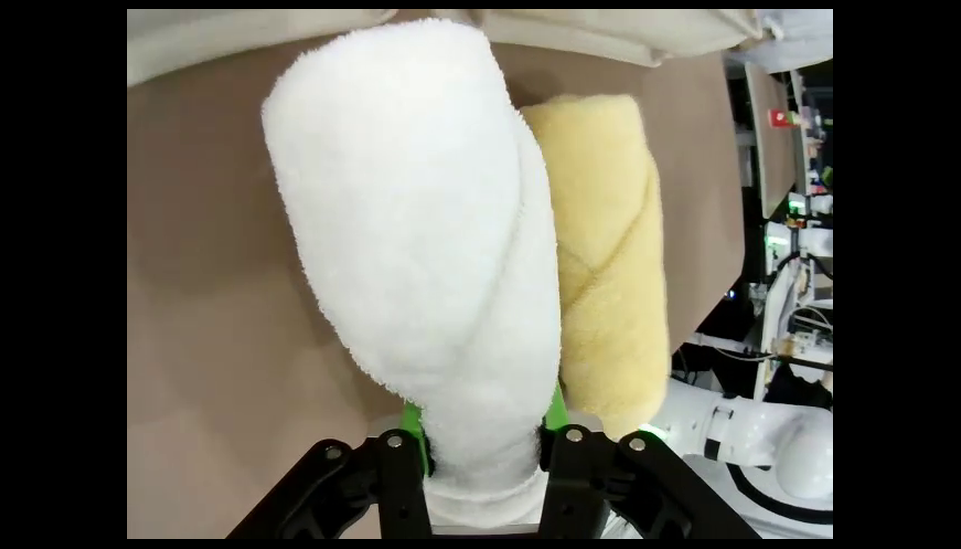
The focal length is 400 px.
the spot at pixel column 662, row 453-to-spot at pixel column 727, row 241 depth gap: 17 in
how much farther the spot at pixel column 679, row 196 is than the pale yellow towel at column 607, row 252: 7 in
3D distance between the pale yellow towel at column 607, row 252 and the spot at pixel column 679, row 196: 10 in
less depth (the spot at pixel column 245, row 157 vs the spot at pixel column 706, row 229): The spot at pixel column 245, row 157
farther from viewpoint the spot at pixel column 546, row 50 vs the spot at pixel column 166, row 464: The spot at pixel column 546, row 50
